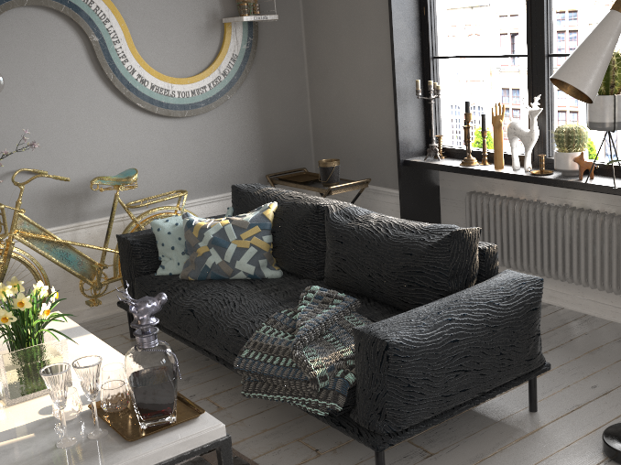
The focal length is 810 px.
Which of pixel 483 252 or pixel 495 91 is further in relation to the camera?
pixel 495 91

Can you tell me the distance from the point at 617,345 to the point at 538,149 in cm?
114

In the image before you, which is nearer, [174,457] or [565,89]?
[174,457]

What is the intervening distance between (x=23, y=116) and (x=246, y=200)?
1.33 metres

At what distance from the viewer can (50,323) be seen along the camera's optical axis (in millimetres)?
3388

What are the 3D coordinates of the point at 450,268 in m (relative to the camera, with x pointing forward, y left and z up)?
(3.24, -0.56, -0.15)

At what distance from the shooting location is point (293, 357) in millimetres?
3046

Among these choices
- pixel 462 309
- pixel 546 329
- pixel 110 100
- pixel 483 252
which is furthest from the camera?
pixel 110 100

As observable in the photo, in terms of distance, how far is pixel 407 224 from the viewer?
3.48 m

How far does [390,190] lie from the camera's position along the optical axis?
505cm

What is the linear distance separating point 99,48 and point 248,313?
2017 millimetres

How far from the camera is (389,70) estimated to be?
487 cm

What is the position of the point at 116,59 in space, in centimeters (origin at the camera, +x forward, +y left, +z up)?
(478, 112, 101)

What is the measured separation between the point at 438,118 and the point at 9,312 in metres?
3.06

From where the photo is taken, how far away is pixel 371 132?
5.14m

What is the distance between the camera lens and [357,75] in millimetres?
5132

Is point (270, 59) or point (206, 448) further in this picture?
point (270, 59)

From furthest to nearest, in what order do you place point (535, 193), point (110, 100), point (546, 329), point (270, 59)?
point (270, 59)
point (110, 100)
point (535, 193)
point (546, 329)

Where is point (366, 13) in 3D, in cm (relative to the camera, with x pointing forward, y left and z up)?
(493, -35, 135)

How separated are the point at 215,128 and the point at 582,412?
9.77 feet

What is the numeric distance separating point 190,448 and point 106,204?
2.84 m

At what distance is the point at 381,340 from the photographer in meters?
2.72

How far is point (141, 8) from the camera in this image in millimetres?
4856
